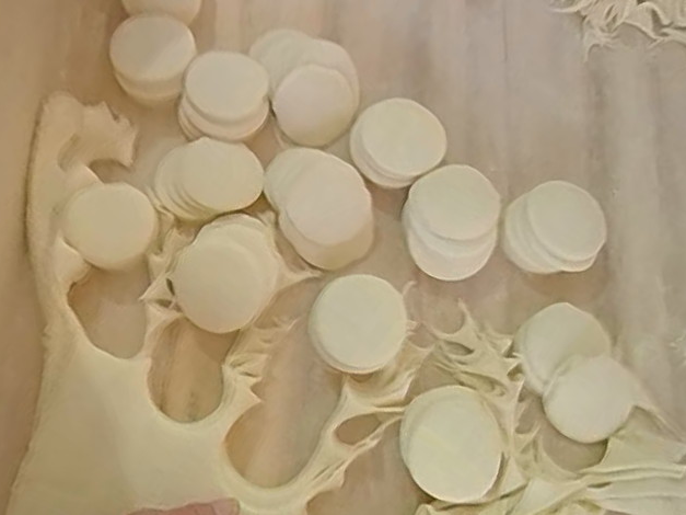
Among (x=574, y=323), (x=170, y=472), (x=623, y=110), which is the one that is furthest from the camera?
(x=623, y=110)

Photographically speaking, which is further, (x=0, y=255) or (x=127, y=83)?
(x=127, y=83)

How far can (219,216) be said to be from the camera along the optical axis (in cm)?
46.0

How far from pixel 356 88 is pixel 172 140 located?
5.77 inches

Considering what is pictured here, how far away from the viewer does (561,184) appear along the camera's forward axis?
18.21 inches

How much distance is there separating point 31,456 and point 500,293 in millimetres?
330

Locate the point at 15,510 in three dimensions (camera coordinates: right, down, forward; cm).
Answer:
(-19.4, 15.0, 37.9)

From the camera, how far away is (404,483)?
426 mm

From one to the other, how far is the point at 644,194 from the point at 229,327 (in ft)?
1.065

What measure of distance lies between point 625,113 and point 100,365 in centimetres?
43.2

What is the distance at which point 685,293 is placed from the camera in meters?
0.463

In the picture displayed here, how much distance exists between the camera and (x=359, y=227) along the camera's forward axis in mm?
452

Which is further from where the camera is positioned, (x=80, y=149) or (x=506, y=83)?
(x=506, y=83)

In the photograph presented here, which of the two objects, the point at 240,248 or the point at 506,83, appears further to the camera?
the point at 506,83

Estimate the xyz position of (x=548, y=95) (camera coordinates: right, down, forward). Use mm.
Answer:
(163, -128, 507)

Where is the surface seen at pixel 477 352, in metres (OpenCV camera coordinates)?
(0.094, 0.066, 0.446)

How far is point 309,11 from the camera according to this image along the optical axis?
522 mm

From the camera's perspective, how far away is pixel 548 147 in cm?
48.8

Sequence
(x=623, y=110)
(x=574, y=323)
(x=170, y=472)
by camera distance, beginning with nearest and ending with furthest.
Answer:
(x=170, y=472) < (x=574, y=323) < (x=623, y=110)

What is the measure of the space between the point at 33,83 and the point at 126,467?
0.277m

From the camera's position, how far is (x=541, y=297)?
1.519 ft

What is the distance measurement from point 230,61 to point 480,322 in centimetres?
26.8

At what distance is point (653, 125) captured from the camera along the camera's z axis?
50.4cm
